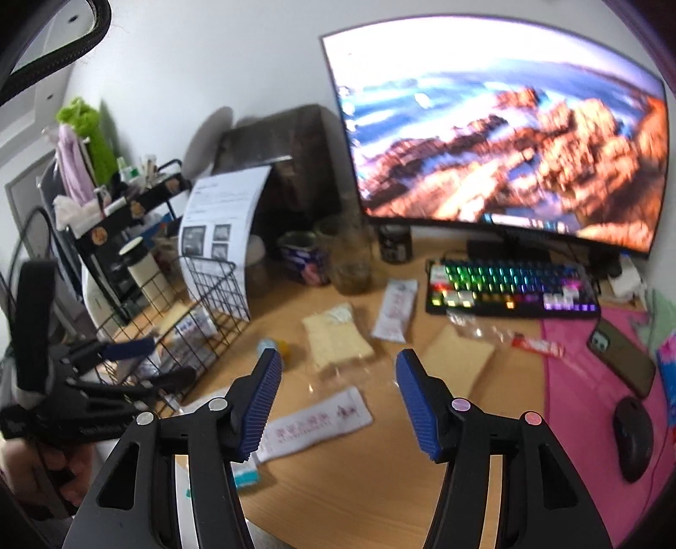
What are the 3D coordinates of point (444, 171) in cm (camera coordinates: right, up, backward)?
(15.2, 15.9, -32.1)

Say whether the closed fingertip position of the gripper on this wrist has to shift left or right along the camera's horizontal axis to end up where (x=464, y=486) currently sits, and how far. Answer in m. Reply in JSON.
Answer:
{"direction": "right", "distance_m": 0.029}

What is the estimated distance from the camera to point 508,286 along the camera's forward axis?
342mm

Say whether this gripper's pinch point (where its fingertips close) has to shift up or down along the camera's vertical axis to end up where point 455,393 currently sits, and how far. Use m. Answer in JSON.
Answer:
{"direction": "down", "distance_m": 0.084}

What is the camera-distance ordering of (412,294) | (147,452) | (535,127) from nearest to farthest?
1. (147,452)
2. (535,127)
3. (412,294)

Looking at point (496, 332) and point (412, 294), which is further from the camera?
point (412, 294)

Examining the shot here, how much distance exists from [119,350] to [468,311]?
1.400 ft

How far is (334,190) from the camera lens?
1.886 feet

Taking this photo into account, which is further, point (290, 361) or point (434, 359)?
point (290, 361)

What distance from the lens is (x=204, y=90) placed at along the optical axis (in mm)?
529

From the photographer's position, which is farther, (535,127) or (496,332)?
(496,332)

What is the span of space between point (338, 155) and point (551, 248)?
1.697ft

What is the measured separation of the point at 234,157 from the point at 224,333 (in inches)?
14.64

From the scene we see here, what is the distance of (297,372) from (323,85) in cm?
55.1

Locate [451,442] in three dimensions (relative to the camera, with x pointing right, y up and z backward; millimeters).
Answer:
(34, -46, -61)

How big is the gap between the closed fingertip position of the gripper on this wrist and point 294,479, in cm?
20.3

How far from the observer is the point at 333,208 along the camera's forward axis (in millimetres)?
582

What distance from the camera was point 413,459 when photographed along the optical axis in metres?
0.218

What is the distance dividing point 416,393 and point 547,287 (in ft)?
1.241

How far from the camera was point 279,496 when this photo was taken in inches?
8.08

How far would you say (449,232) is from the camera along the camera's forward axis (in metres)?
0.532

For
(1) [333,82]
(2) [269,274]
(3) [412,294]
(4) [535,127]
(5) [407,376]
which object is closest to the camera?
(5) [407,376]

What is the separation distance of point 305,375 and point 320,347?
45 millimetres

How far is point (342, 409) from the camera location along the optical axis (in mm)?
279

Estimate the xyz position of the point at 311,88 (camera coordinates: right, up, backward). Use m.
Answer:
(-0.055, 0.426, -0.449)

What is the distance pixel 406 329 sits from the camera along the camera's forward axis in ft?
1.167

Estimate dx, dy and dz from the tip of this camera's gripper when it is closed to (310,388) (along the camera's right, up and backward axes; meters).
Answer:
(-0.035, -0.098, -0.188)
